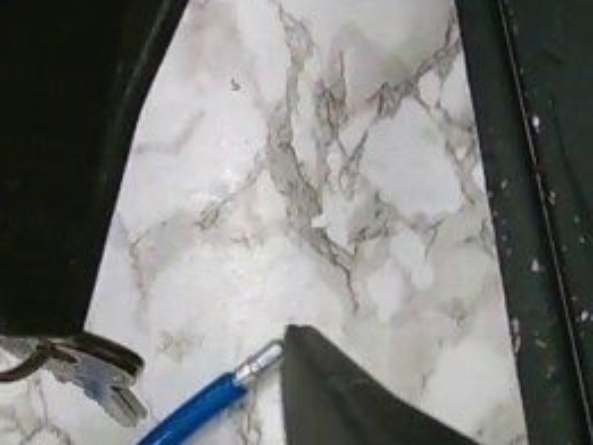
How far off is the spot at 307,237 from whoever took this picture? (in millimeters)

403 mm

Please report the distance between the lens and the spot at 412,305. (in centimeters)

38.7 cm

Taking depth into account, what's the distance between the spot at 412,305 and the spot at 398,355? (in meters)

0.022 m

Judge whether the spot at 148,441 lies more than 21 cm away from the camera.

yes

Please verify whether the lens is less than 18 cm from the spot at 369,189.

no

